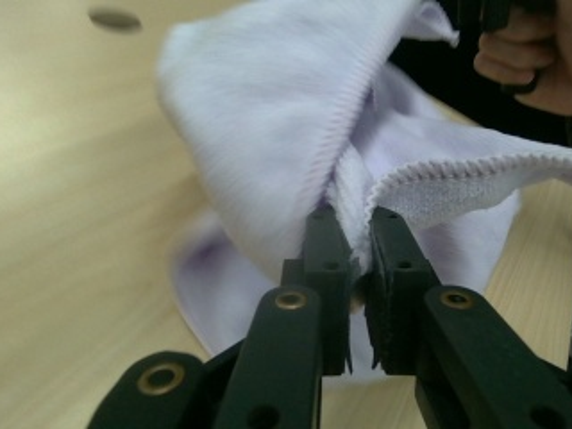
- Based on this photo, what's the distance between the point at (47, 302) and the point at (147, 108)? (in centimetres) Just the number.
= 18.7
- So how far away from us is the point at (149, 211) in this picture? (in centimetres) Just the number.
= 26.3
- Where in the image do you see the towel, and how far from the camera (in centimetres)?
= (294, 108), 12.9 cm
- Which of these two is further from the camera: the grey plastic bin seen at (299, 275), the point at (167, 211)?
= Not in view.
